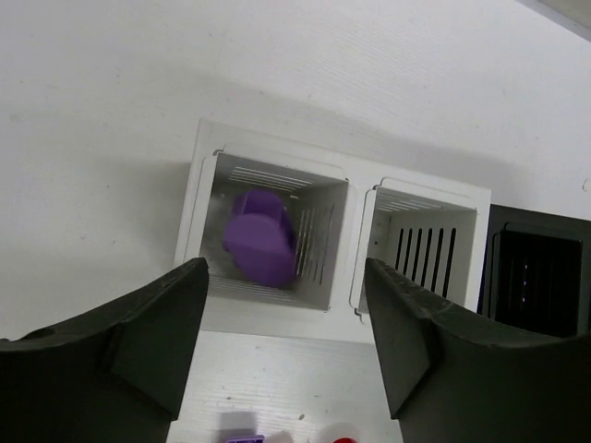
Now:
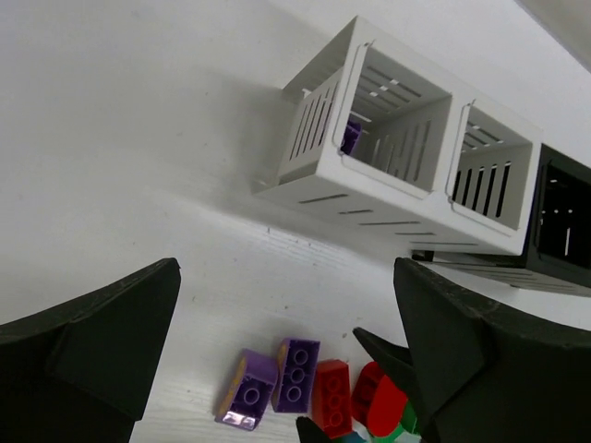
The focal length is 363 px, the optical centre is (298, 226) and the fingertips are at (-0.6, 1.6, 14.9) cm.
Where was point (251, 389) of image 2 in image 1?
out of view
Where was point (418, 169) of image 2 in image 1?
[323, 268]
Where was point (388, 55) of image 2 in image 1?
[247, 157]
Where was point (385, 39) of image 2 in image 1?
[243, 138]
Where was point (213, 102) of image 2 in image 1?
[115, 194]
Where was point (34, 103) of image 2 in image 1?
out of view
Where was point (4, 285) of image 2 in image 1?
out of view
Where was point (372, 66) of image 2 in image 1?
[237, 167]
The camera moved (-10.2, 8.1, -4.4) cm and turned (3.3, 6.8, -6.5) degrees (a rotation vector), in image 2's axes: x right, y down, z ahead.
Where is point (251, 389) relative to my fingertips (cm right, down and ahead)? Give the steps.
Same point in image 1: out of view, so can't triangulate
Estimated depth ≈ 29.8 cm
Right of the camera = (x - centre x) * depth / focal length = (251 - 298) * 29.8 / 363 = -3.9 cm
Down from the camera = (y - centre y) * depth / focal length = (389 - 226) * 29.8 / 363 = 13.4 cm
From the fingertips = (right, down, depth) - fingertips = (-3.9, 13.4, 29.8) - (-0.6, 1.6, 14.9) = (-3.3, 11.8, 14.9) cm
If I closed now, would that point be between the fingertips? no
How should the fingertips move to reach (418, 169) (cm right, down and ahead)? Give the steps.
Same point in image 1: (323, 268)
Lens distortion: small
With the camera's turn undone = (323, 268) rotated by (-3.3, -6.8, 6.5) degrees = (274, 289)
Parallax in x = 274 - 418 = -144 px
Pixels from centre = 274 - 298 = -24 px
Depth = (focal length * move right - pixels from centre * move ahead) / parallax = (363 * (-10.2) - (-24) * (-4.4)) / (-144) = (-3702.6 - 105.6) / (-144) = -3808.2 / (-144) = 26.4 cm
Right of the camera = (x - centre x) * depth / focal length = (418 - 298) * 26.4 / 363 = 8.7 cm
Down from the camera = (y - centre y) * depth / focal length = (169 - 226) * 26.4 / 363 = -4.1 cm
From the fingertips = (right, down, depth) - fingertips = (8.7, -4.1, 26.4) - (-0.6, 1.6, 14.9) = (9.3, -5.7, 11.5) cm
If I closed now, would that point be between the fingertips? no
